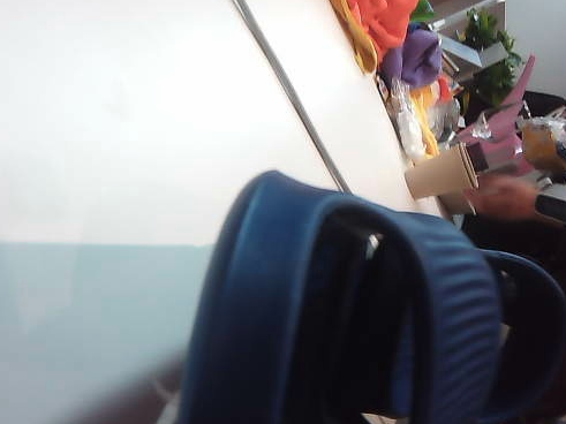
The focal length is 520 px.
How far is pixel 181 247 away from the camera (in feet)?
0.91

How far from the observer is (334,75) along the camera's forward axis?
27.59 inches

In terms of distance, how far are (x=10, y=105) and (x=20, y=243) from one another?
0.06 metres

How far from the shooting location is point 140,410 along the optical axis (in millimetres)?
216

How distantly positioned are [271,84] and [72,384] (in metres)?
0.34

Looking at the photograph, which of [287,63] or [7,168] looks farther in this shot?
[287,63]

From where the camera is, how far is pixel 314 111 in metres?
0.57

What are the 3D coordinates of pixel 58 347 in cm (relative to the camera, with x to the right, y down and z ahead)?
(-8.2, 5.0, 19.1)

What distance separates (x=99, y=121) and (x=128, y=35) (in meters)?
0.07

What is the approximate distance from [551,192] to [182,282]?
0.36 m

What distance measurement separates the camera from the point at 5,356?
0.17 m

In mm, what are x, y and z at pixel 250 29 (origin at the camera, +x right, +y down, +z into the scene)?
(-29, -165, 475)

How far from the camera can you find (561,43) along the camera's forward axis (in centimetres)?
309.4

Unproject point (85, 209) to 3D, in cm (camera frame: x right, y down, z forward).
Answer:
(-8.5, -0.1, 22.6)

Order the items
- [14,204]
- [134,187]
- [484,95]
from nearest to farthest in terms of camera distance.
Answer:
[14,204]
[134,187]
[484,95]

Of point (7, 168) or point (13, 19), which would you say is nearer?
point (7, 168)

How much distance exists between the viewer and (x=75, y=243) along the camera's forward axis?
0.21 metres

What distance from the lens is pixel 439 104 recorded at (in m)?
1.40

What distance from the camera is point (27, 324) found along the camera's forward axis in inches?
7.24

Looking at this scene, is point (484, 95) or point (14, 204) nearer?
point (14, 204)

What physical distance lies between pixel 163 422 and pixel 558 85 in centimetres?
348.8

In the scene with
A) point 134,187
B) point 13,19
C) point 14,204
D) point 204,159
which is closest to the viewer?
point 14,204

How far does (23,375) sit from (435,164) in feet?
2.82
